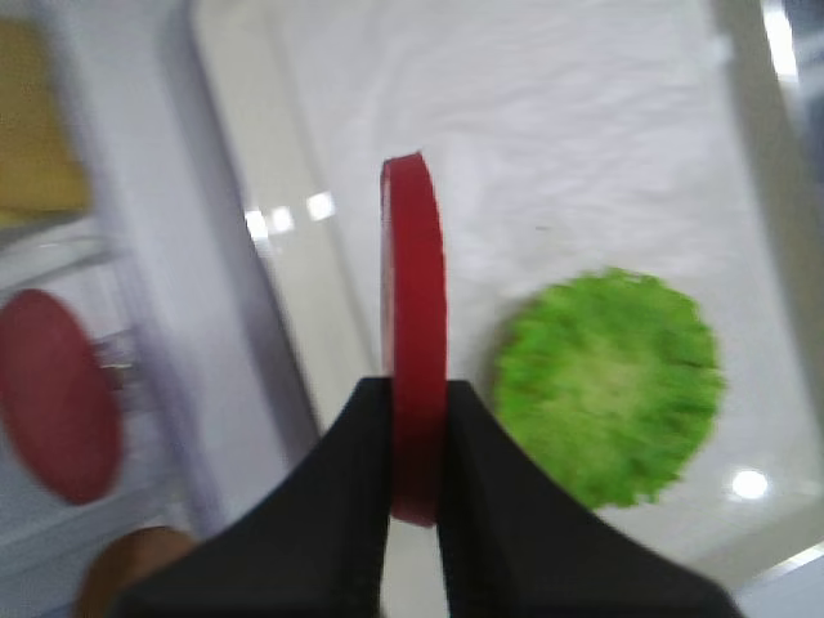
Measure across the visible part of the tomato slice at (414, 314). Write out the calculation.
Real size ≈ 7.0 cm
Opposite edges: (413, 155), (416, 524)
Apparent size = √((416 - 413)² + (524 - 155)²) = 369 px
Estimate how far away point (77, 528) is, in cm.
28.5
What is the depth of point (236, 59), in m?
0.28
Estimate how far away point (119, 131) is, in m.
0.28
